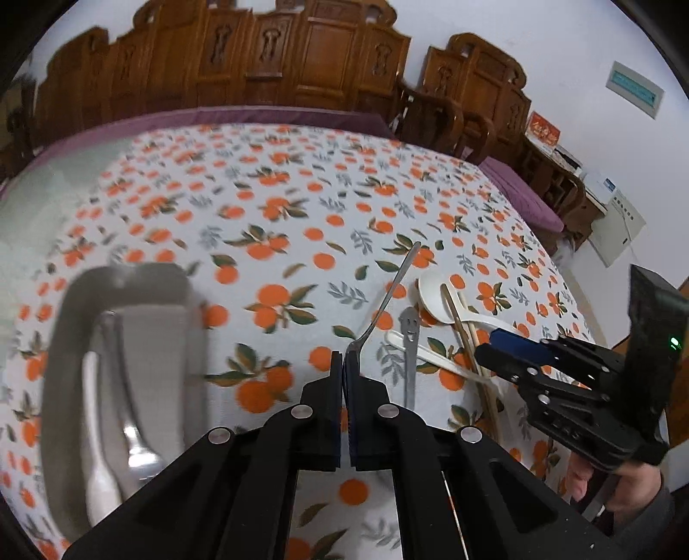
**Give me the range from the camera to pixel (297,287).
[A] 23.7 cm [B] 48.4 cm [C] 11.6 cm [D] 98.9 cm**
[A] 23.7 cm

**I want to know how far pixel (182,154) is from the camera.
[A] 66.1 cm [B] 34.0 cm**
[B] 34.0 cm

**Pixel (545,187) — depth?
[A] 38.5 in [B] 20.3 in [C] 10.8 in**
[A] 38.5 in

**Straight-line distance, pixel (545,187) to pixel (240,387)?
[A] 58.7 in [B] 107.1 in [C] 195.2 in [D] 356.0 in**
[A] 58.7 in

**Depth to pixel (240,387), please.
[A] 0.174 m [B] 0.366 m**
[A] 0.174 m

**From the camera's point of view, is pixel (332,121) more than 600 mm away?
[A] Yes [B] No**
[A] Yes

